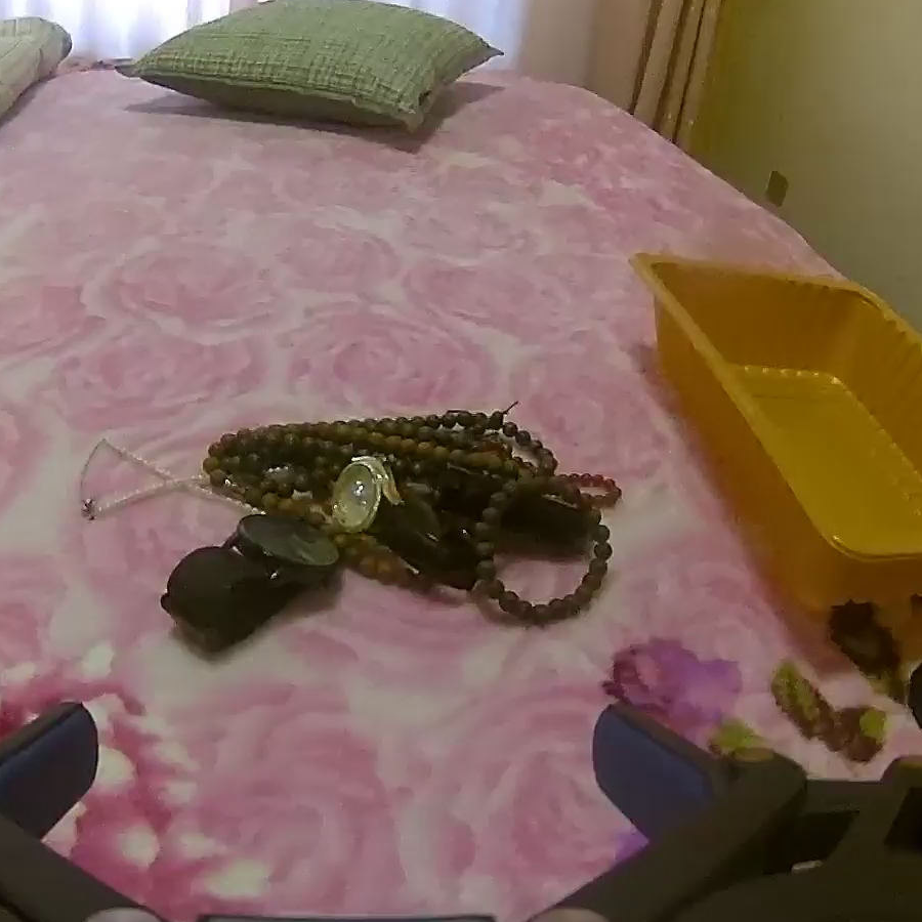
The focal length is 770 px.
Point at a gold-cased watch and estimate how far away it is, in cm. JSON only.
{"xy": [361, 494], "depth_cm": 31.0}
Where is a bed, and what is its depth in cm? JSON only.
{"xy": [266, 287], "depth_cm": 49.7}
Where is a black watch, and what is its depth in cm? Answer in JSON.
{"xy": [266, 563], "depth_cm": 27.6}
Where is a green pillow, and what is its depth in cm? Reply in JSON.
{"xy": [318, 61], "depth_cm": 81.5}
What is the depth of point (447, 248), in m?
0.581
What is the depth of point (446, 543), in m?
0.295
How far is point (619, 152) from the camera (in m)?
0.877
